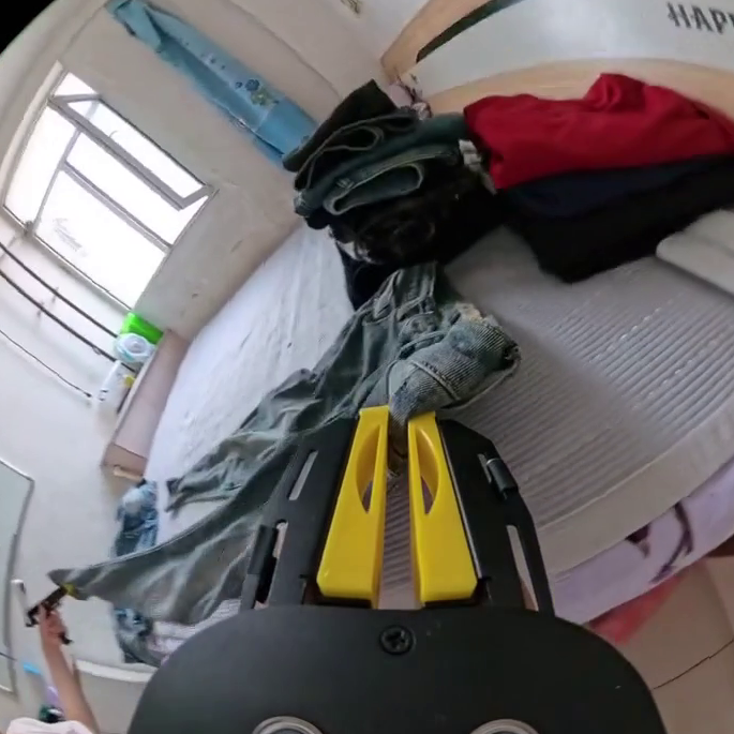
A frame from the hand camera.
Query: In this photo, does the spot at 250,467 lie less than 0.2 m from the point the shot was taken from?
a) No b) Yes
Result: a
Query: Figure out whether the spot at 377,162 or the spot at 533,195 is nearer the camera.
a) the spot at 533,195 b) the spot at 377,162
Result: a
Query: What's the camera depth reading for the spot at 642,374?
a) 0.202 m b) 0.130 m
Result: a
